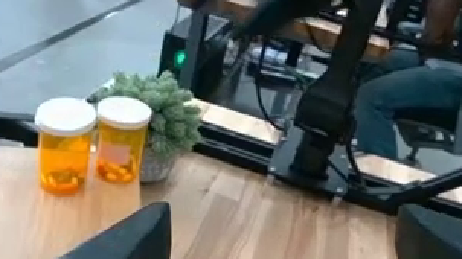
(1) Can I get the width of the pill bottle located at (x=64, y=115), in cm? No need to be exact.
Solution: 4 cm
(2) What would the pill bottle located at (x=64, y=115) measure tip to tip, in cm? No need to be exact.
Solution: 8 cm
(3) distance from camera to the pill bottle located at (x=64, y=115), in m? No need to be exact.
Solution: 0.40 m
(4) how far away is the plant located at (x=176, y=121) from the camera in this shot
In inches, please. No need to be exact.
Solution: 25 in
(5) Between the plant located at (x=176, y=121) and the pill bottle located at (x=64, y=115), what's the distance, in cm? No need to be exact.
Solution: 25 cm
